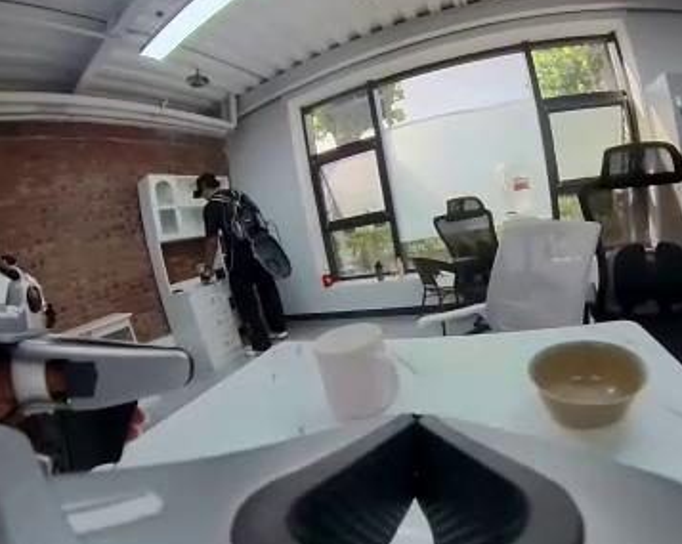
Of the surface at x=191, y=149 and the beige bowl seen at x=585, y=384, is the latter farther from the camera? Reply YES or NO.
NO.
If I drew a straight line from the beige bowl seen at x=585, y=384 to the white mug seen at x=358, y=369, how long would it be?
They're about 0.25 m apart.
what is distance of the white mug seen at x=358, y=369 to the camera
It's about 0.30 m away.
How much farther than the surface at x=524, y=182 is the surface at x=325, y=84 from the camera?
By about 0.95 m.
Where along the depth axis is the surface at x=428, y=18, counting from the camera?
It's about 2.09 m away.
